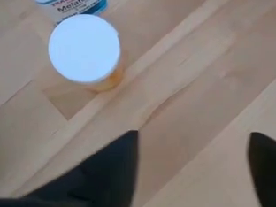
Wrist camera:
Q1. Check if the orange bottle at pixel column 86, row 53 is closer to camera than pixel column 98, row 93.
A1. yep

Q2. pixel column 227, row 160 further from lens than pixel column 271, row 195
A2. yep

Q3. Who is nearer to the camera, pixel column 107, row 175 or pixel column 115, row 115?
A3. It looks like pixel column 107, row 175 is nearer.

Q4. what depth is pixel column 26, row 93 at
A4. Around 0.252 m.

